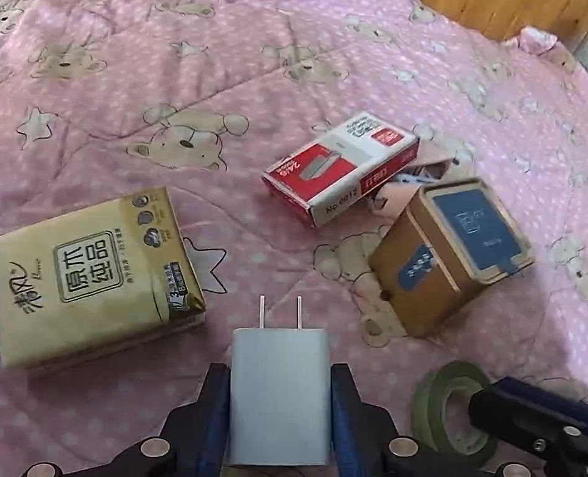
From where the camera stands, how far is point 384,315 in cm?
16.2

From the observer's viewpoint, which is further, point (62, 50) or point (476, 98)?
point (476, 98)

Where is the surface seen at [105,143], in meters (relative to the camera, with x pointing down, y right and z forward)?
(-0.052, -0.097, 0.180)

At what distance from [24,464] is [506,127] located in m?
0.410

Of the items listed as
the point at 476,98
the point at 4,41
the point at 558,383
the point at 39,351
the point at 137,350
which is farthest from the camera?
the point at 476,98

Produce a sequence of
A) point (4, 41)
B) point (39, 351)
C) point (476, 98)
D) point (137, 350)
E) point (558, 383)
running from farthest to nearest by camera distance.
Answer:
point (476, 98)
point (4, 41)
point (558, 383)
point (137, 350)
point (39, 351)

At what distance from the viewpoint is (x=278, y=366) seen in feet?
0.352

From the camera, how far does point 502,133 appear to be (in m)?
0.300

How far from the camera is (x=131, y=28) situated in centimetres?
25.4

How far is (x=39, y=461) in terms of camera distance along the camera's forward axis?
93mm

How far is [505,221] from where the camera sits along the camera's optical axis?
0.493ft

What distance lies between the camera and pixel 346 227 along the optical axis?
0.605 ft

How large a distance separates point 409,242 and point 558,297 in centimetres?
13.8

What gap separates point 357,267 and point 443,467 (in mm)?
111

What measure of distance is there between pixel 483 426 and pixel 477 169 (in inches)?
7.18

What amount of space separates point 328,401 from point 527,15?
65.1cm

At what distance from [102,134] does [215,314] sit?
12.0 centimetres

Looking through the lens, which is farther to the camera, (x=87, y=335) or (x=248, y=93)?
(x=248, y=93)

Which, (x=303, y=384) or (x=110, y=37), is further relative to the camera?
(x=110, y=37)

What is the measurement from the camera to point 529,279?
203mm

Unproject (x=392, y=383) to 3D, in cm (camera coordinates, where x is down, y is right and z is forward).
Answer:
(5.8, 4.1, 14.5)

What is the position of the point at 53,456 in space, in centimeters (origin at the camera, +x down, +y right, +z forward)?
(7.2, -8.2, 9.6)

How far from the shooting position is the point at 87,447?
0.102 m
